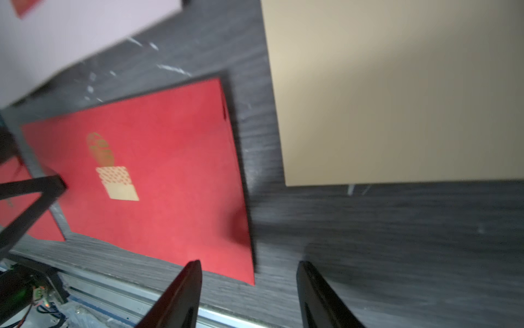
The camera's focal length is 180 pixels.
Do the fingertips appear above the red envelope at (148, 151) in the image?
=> No.
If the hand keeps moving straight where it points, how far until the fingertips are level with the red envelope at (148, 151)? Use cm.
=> 4.0 cm or so.
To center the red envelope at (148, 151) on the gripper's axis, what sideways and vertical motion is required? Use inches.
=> Move the gripper 2.6 in left and 1.8 in up.
